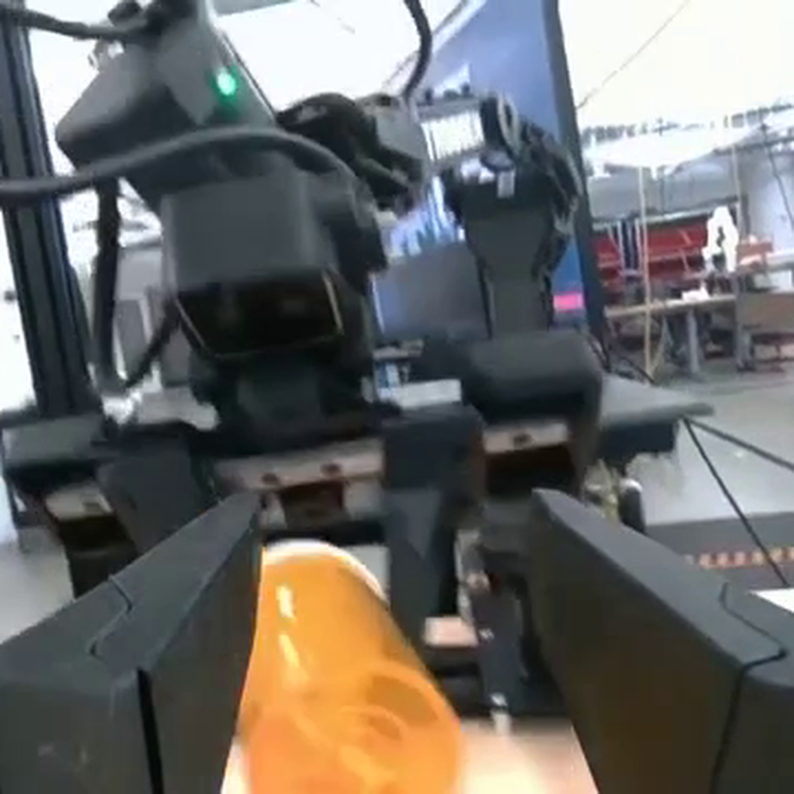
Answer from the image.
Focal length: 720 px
To line the gripper up with the orange bottle, it should move 0.8 centimetres left and 6.5 centimetres down.
Only counting the approach direction, the orange bottle is forward of the fingertip plane by 2.4 centimetres.
